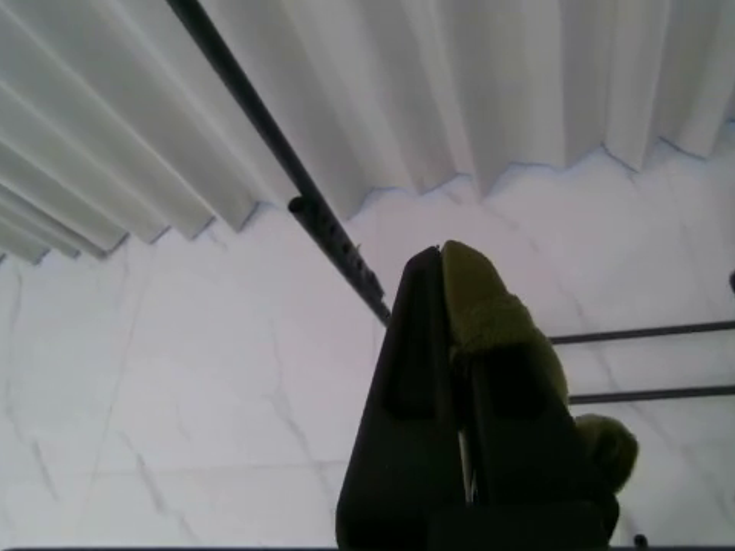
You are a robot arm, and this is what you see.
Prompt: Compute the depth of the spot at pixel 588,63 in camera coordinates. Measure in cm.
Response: Roughly 108.6cm.

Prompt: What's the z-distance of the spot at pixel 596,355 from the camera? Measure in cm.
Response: Roughly 110.8cm.

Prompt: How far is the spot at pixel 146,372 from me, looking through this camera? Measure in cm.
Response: Roughly 150.7cm.

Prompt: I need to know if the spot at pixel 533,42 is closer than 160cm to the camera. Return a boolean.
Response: True

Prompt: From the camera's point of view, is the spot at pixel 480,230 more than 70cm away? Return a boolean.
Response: True

